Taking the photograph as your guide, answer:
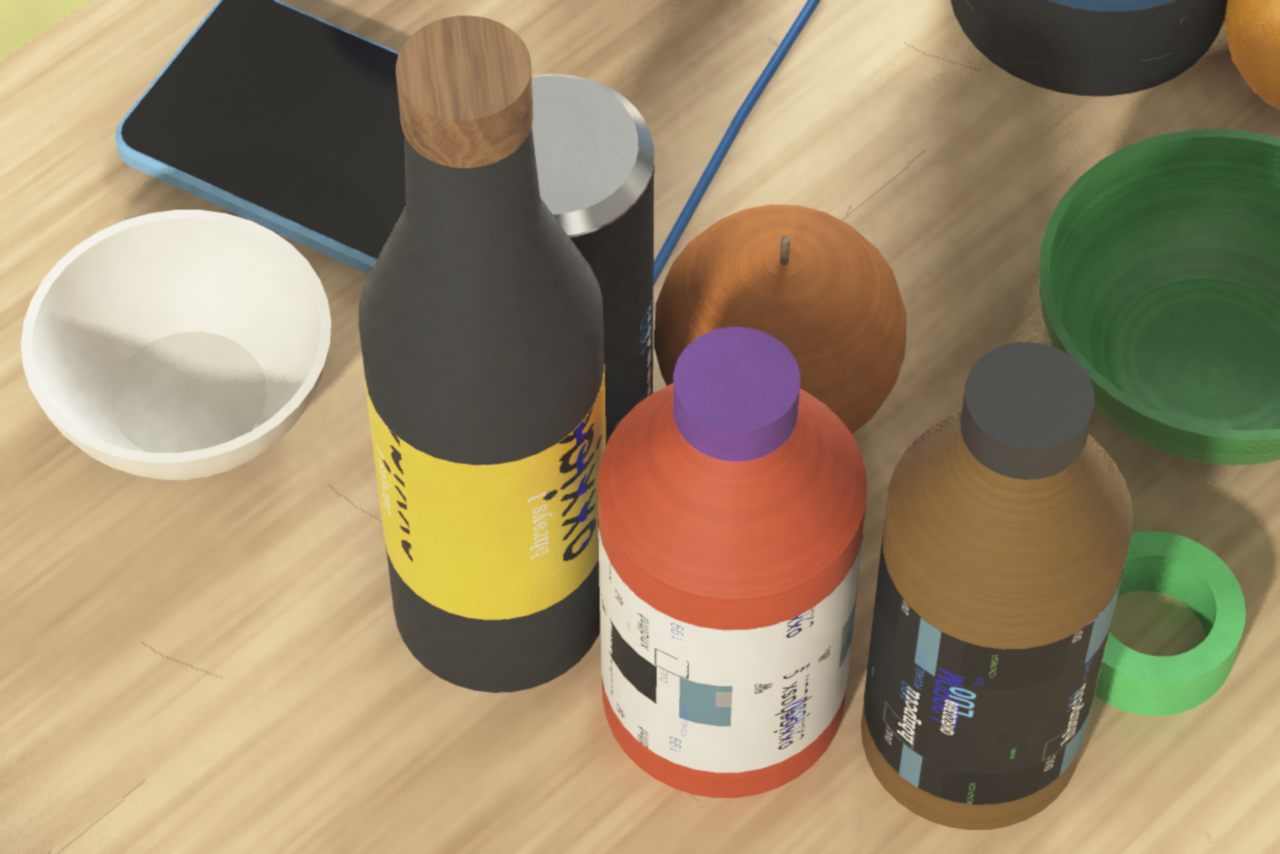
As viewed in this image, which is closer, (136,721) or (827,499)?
(827,499)

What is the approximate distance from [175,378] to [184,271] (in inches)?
1.25

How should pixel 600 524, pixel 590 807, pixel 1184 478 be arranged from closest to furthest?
1. pixel 600 524
2. pixel 590 807
3. pixel 1184 478

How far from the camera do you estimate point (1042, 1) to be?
99.8 centimetres

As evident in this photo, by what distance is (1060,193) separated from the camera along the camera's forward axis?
39.62 inches

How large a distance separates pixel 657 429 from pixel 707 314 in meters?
0.109

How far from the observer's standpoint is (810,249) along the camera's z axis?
0.914 metres

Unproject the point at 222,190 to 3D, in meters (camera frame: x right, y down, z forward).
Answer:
(-0.125, -0.071, 0.997)

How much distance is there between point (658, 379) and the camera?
0.969m

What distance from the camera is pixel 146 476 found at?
3.036 feet

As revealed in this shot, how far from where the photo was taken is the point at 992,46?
1.029 m

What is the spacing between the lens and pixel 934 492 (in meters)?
0.792

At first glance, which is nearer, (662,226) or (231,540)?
(231,540)

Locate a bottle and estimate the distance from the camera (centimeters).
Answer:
(484,379), 79.0 centimeters

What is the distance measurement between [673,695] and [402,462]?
0.307ft

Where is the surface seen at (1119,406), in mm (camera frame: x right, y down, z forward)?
(132, -6, 914)

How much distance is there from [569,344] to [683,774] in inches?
5.76

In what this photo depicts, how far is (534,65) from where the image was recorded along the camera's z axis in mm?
1034
